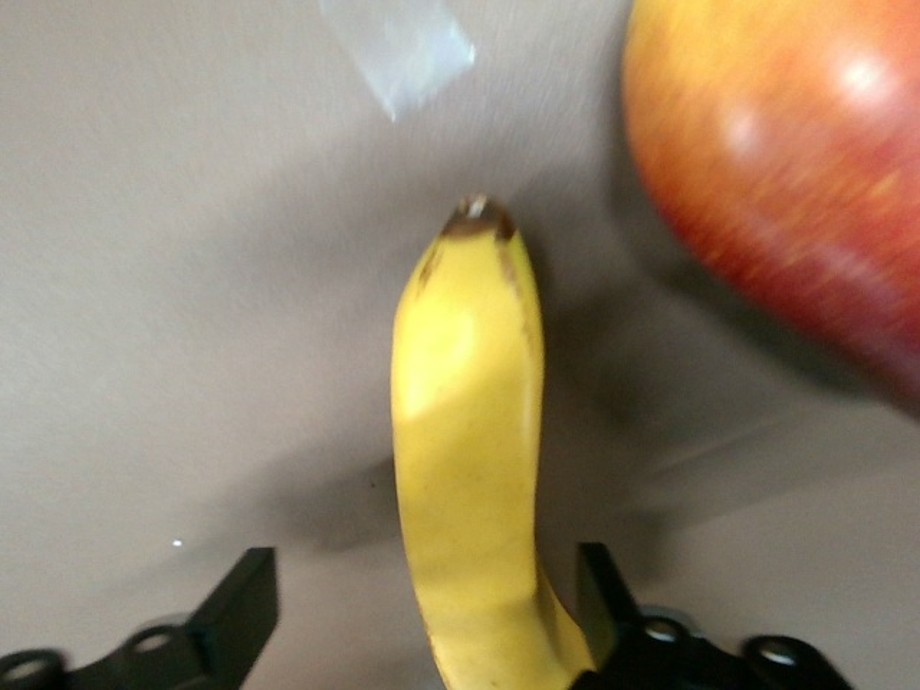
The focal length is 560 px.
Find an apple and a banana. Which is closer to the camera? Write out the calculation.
Apple: at (774, 108), depth ≈ 8.6 cm
Banana: at (467, 331), depth ≈ 12.1 cm
Comparison: 8.6 < 12.1
Answer: apple
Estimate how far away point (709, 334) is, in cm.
14.4
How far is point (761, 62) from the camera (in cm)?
8.6
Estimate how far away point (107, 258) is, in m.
0.146
